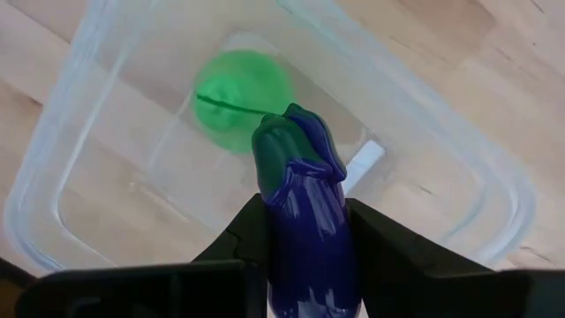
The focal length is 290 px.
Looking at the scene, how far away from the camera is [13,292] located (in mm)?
247

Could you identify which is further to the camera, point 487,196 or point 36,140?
point 36,140

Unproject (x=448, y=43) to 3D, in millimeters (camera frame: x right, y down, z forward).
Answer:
(87, -60, 146)

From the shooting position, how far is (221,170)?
0.607 ft

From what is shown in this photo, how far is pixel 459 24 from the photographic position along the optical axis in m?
0.143

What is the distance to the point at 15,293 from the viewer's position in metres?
0.247

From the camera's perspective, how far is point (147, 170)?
19.1 cm

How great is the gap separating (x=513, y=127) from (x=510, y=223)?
0.202 ft

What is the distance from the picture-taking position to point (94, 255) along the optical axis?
0.223 metres

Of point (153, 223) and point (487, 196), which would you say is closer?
point (487, 196)

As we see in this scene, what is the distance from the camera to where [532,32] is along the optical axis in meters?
0.140

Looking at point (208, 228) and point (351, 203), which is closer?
point (351, 203)

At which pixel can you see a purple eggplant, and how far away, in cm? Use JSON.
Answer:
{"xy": [305, 212], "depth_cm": 8.2}

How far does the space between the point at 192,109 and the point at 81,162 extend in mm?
92

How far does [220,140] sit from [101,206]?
0.444 feet

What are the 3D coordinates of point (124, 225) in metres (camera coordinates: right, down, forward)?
(-0.115, 0.048, 0.209)

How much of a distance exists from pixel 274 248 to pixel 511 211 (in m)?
0.177

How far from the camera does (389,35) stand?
0.148 meters
